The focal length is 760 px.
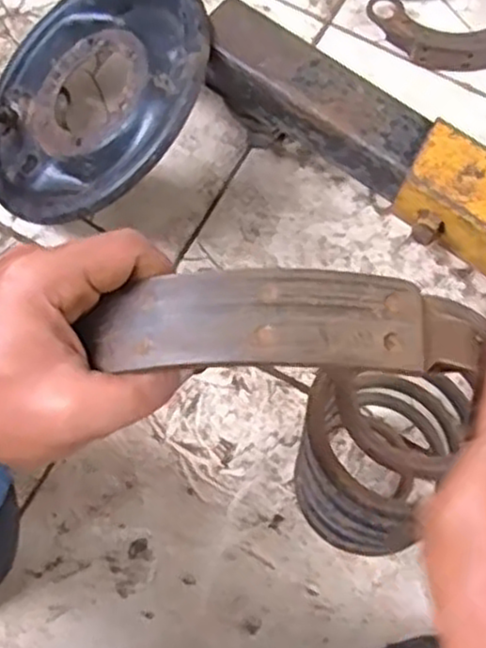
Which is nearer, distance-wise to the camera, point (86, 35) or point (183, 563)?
point (183, 563)

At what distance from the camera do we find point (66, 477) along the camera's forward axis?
2.377 ft

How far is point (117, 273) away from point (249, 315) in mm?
55

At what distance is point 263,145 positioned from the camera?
2.589ft

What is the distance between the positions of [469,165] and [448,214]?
4.6cm

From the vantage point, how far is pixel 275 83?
66.3 centimetres

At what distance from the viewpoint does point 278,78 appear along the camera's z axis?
66.9 cm

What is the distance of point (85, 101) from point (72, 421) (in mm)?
630

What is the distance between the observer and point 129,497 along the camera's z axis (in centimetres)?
72.0

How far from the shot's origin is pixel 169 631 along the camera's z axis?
681 mm

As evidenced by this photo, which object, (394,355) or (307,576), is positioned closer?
(394,355)

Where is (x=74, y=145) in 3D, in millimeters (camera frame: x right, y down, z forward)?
(-161, -172, 729)

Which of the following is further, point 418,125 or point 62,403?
point 418,125

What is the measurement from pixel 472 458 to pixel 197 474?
0.45 metres

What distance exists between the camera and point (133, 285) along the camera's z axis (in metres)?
0.31

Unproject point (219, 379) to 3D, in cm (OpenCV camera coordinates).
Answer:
(-2.3, 5.4, 75.1)

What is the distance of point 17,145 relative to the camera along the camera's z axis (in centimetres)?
77.2

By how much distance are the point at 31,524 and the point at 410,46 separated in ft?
2.10

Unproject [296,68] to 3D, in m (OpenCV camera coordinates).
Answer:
(0.048, -0.230, 0.668)

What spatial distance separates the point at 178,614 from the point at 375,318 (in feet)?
1.59

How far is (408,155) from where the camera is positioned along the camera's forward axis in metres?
0.64

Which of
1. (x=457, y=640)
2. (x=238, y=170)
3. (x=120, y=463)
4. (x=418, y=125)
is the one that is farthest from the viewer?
(x=238, y=170)

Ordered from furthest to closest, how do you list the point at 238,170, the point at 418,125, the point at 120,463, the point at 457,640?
the point at 238,170 → the point at 120,463 → the point at 418,125 → the point at 457,640
